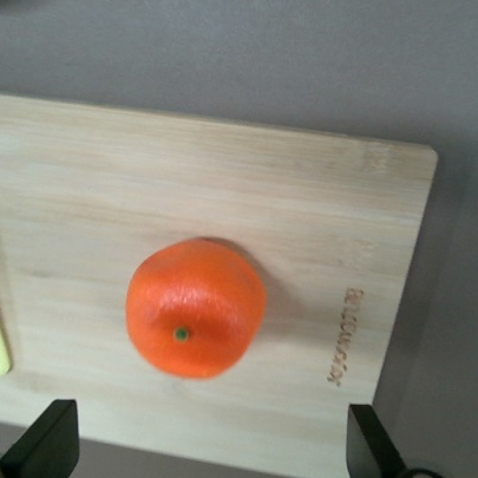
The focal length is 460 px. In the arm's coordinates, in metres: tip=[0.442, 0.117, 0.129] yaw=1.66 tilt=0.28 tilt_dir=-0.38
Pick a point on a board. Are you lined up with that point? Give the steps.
Board: at (156, 169)
Where the gripper would land: (239, 330)
Gap right in the image ≈ -0.051 m
Gap up in the image ≈ 0.075 m
Image right, in the arm's axes = (cos(yaw), sin(yaw)) = (cos(1.66), sin(1.66)) = (-0.089, 0.996)
Image up, in the arm's axes = (-sin(yaw), cos(yaw)) = (-0.996, -0.089)
Move = gap right × image right + gap up × image up = -0.051 × (-0.089, 0.996) + 0.075 × (-0.996, -0.089) = (-0.070, -0.057) m
New position = tip + move = (0.442, 0.117) + (-0.070, -0.057) = (0.372, 0.060) m
Distance to move = √((-0.070)² + (-0.057)²) = 0.090 m
Lined up (within 0.02 m)? 0.090 ≥ 0.02, so no
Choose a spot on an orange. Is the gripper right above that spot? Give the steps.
Orange: at (196, 309)
Where the gripper would land: (239, 330)
Gap right in the image ≈ -0.021 m
Gap up in the image ≈ 0.013 m
Image right, in the arm's axes = (cos(yaw), sin(yaw)) = (cos(1.66), sin(1.66)) = (-0.089, 0.996)
Image up, in the arm's axes = (-sin(yaw), cos(yaw)) = (-0.996, -0.089)
Move = gap right × image right + gap up × image up = -0.021 × (-0.089, 0.996) + 0.013 × (-0.996, -0.089) = (-0.011, -0.022) m
New position = tip + move = (0.442, 0.117) + (-0.011, -0.022) = (0.431, 0.095) m
Distance to move = √((-0.011)² + (-0.022)²) = 0.025 m
Lined up (within 0.02 m)? 0.025 ≥ 0.02, so no
